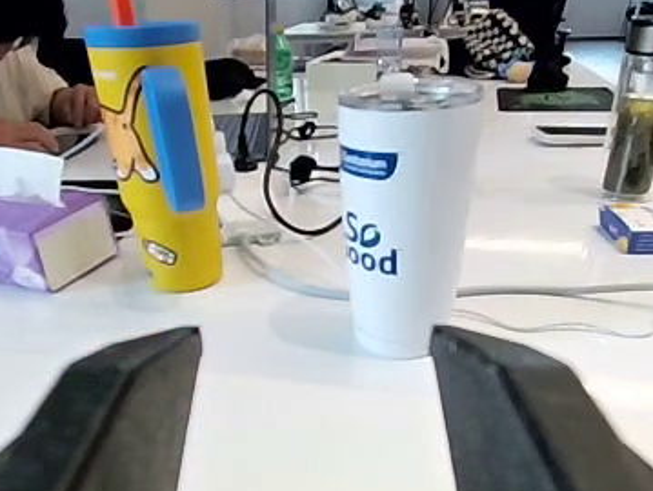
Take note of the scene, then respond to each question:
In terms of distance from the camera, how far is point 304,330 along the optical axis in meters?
0.399

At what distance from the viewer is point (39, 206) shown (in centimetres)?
47.9

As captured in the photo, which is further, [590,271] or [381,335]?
[590,271]

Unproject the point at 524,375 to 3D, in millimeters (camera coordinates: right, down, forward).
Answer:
(26, 17, 71)

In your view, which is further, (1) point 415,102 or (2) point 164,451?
(1) point 415,102

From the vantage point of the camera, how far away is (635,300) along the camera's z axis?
422mm

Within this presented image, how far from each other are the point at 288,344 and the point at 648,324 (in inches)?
9.82

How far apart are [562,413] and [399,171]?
0.853 feet

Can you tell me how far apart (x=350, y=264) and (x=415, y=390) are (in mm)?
92

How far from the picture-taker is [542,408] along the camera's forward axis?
0.214 ft

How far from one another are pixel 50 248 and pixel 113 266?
0.063 metres

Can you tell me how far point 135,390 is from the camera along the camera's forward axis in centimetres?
6.8

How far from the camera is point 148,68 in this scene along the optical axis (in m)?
0.383

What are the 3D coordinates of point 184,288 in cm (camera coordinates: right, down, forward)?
(-12.0, 3.6, 46.1)

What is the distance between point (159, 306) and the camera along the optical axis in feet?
1.450

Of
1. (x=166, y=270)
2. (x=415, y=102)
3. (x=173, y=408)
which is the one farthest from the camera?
(x=166, y=270)

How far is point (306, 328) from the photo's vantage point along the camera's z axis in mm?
401

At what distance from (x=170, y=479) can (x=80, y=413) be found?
0.025 meters

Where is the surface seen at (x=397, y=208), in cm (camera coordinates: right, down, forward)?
(4.1, -2.1, 32.6)

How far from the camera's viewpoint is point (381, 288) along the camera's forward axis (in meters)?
0.352

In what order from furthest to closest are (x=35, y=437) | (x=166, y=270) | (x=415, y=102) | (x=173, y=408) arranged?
(x=166, y=270) > (x=415, y=102) > (x=173, y=408) > (x=35, y=437)

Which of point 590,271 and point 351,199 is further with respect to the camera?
point 590,271

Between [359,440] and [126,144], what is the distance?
0.284 metres
